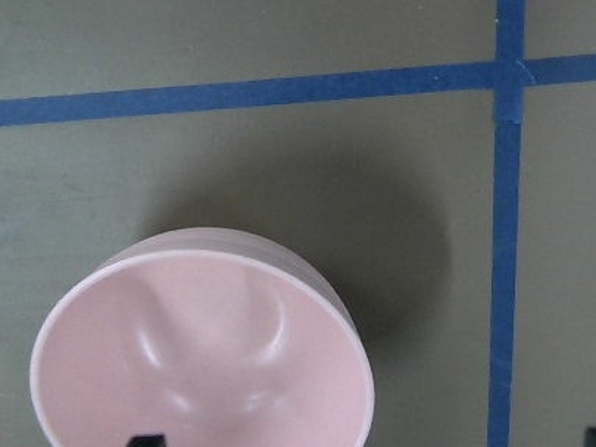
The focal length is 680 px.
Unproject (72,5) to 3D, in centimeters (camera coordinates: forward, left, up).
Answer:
(24.0, 7.9, 7.7)

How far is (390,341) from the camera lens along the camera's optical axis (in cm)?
29.6

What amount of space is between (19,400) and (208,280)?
0.371 ft

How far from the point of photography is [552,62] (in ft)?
0.789

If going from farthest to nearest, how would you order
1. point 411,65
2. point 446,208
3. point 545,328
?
point 545,328
point 446,208
point 411,65

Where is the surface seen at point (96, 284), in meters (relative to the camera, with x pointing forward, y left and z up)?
(0.246, 0.071, -0.022)

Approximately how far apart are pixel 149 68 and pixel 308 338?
12.2 cm

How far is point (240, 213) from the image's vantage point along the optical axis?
0.893 ft

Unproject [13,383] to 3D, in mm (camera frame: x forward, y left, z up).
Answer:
(314, 128, -72)

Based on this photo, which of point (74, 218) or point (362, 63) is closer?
point (362, 63)

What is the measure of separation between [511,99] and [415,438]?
164mm

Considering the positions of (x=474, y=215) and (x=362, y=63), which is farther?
(x=474, y=215)

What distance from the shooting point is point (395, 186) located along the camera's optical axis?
26.4cm

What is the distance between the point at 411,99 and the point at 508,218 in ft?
0.207

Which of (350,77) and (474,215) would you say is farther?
(474,215)

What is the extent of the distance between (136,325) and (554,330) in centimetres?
17.6

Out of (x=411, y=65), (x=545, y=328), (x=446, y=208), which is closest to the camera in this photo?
(x=411, y=65)

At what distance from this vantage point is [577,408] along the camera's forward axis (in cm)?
30.6

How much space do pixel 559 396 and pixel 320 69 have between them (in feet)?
0.595

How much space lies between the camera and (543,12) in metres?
0.233

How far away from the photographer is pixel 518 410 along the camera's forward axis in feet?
1.011

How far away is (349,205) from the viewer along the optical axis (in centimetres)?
26.8

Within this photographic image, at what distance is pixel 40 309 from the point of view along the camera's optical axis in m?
0.296
